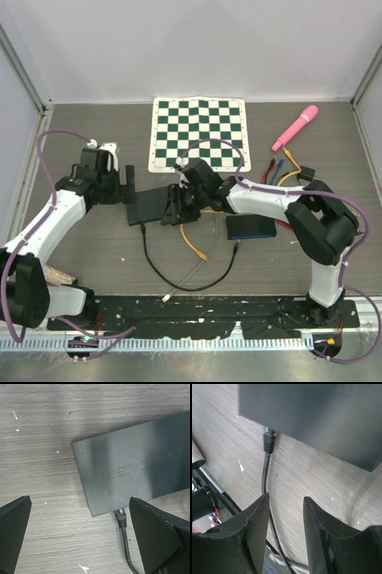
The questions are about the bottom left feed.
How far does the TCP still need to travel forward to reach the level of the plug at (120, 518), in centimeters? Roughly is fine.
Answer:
3
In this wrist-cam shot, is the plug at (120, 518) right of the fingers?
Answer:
Yep.
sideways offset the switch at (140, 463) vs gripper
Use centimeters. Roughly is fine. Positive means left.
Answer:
-8
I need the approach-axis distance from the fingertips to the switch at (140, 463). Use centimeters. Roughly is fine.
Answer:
7
